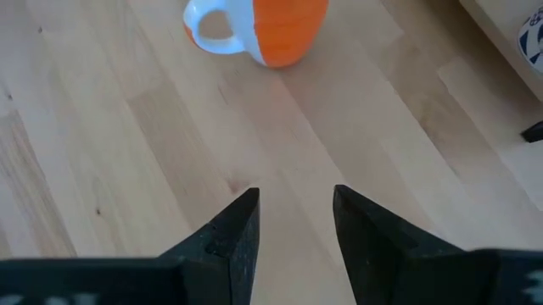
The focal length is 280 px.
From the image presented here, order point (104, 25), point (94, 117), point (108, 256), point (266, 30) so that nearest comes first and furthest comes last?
1. point (266, 30)
2. point (108, 256)
3. point (94, 117)
4. point (104, 25)

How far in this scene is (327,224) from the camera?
0.244m

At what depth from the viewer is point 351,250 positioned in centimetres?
9.0

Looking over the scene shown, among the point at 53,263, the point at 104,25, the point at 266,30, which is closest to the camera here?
the point at 53,263

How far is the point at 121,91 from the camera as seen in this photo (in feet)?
0.872

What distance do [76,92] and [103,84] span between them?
1.05 inches

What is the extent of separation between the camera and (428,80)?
27.5cm

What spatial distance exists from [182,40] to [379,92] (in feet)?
0.672

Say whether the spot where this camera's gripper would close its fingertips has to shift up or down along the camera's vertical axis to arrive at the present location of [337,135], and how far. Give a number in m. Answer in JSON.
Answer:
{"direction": "up", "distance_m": 0.036}

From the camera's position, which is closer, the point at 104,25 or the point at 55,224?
the point at 55,224

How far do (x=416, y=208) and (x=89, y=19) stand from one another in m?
0.372

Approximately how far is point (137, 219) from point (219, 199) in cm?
7.4

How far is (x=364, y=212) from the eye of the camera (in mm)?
80

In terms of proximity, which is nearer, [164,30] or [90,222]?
[90,222]

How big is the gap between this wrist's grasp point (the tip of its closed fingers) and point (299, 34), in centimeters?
14.8

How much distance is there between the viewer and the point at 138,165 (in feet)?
0.824

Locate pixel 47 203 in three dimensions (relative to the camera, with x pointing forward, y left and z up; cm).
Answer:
(24.3, 19.9, -4.5)

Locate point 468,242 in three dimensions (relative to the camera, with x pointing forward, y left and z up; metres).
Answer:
(0.243, -0.176, -0.080)

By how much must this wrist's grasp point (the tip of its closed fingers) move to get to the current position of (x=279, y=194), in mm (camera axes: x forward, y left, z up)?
(140, 3, -18)

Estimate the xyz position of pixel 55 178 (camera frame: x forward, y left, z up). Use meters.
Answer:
(0.247, 0.195, -0.023)

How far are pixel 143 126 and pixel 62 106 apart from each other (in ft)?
0.271

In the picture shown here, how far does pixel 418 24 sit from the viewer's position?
0.289 meters

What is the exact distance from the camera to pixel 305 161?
0.255 meters

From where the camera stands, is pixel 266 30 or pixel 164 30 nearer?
pixel 266 30

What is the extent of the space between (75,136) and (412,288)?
0.294 meters

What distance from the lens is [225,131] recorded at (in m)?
0.260

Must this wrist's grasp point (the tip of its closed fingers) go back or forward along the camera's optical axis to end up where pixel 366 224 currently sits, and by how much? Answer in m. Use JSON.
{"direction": "back", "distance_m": 0.032}
